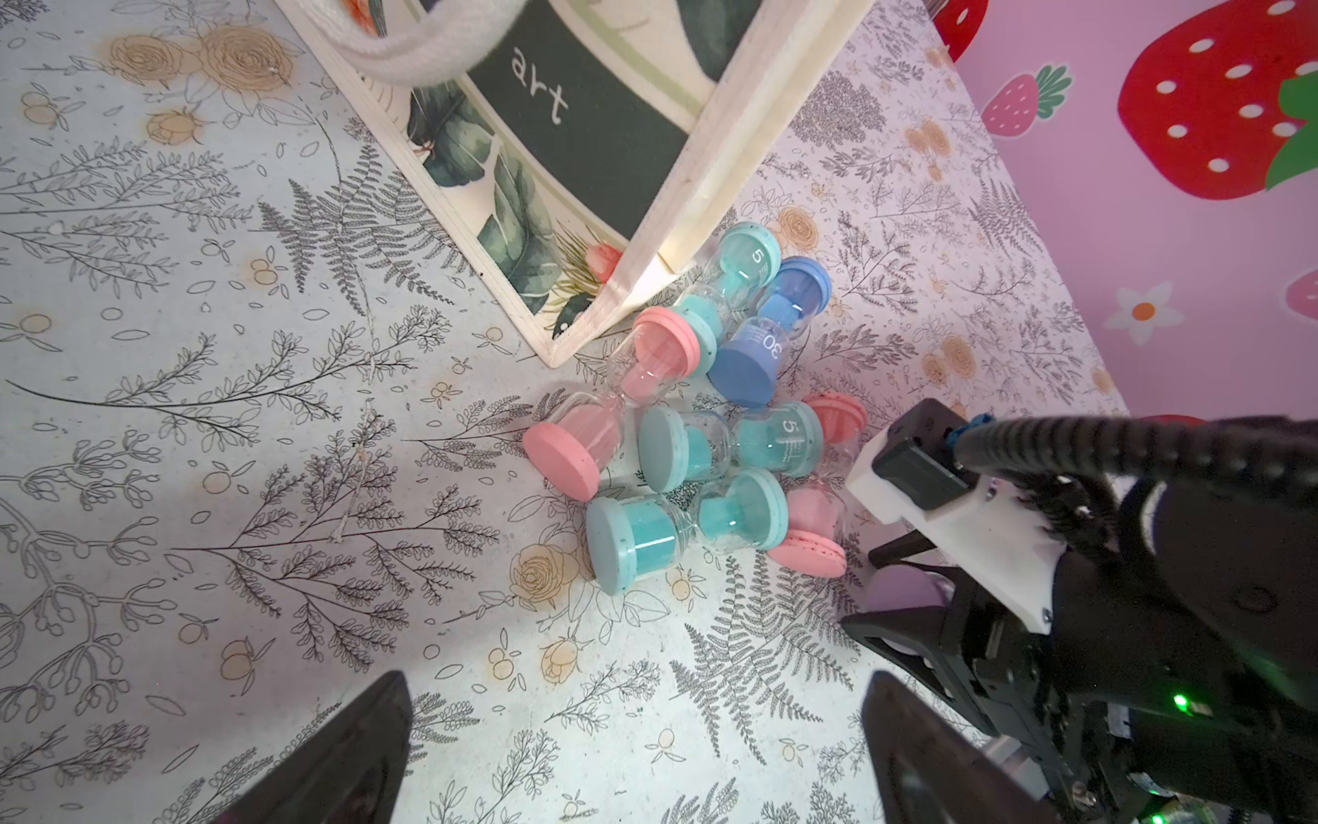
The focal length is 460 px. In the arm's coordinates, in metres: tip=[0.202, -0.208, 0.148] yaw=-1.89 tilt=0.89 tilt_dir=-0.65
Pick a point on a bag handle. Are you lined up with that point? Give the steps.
Bag handle: pixel (423, 55)
Going straight down, the gripper lands at: (531, 646)
Gap right in the picture: about -0.064 m
Gap up in the picture: about 0.157 m
Picture right, in the arm's axes = (cos(yaw), sin(yaw)) = (cos(-1.89), sin(-1.89)) = (-0.314, -0.949)
Picture up, in the arm's axes = (-sin(yaw), cos(yaw)) = (0.949, -0.314)
Move = gap right * picture right + gap up * picture up = -0.064 * (-0.314, -0.949) + 0.157 * (0.949, -0.314) = (0.169, 0.011) m
Target = tip + move = (0.202, -0.208) + (0.169, 0.011) = (0.371, -0.197) m
Distance to move = sqrt(0.169^2 + 0.011^2) = 0.169 m
Lined up (within 0.02 m)? 0.169 >= 0.02, so no
